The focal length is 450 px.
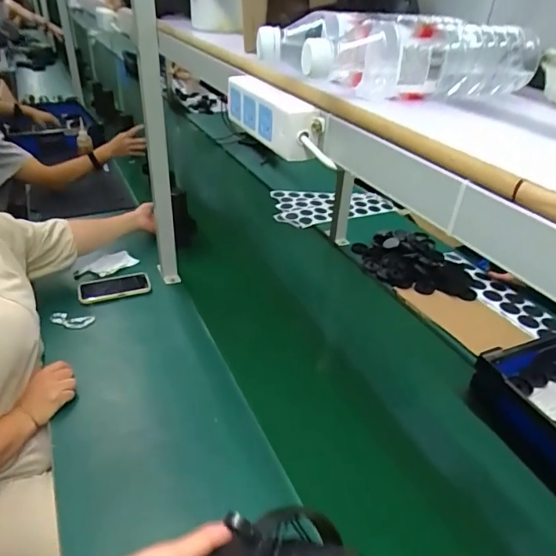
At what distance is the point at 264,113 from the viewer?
0.459 meters

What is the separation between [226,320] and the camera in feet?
4.522

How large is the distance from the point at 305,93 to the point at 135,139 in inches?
43.93

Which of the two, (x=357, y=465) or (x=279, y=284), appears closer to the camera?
(x=357, y=465)

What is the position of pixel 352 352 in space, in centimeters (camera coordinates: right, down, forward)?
(19.4, 19.2, 116.3)

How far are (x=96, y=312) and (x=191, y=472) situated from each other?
46.1 centimetres

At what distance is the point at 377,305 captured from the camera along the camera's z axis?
1.214m

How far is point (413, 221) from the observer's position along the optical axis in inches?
63.50

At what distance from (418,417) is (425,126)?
27.31 inches

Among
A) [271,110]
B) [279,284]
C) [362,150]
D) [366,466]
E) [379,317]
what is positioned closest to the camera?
[362,150]

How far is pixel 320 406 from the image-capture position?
3.778 ft

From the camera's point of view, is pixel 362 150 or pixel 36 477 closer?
pixel 362 150

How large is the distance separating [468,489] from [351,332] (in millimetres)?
486

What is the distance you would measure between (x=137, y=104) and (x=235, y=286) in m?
1.213

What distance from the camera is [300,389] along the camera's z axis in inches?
47.78

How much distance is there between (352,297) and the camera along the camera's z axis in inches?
50.10

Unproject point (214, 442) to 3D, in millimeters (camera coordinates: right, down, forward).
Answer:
(-120, 311, 848)

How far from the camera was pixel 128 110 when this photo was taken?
7.046 ft

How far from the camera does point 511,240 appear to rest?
0.925 metres

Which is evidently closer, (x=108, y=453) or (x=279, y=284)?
(x=108, y=453)

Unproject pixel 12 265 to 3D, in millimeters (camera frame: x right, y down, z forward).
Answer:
(-526, -26, 885)

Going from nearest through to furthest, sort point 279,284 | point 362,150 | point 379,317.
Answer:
1. point 362,150
2. point 379,317
3. point 279,284

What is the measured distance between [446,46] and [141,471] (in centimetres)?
81.4
